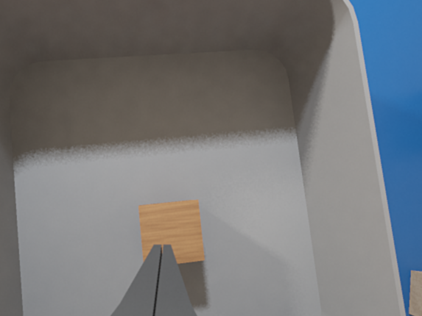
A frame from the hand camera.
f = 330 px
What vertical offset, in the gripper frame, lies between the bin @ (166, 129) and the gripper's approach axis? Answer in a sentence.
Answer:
The vertical component of the bin's offset from the gripper axis, in the wrist image, is 2.9 cm up.
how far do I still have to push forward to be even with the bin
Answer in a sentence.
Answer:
The approach depth from the fingertips to the bin is about 9.2 cm.
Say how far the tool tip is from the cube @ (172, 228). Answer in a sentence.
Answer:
The straight-line distance between the gripper tips and the cube @ (172, 228) is 3.2 cm.
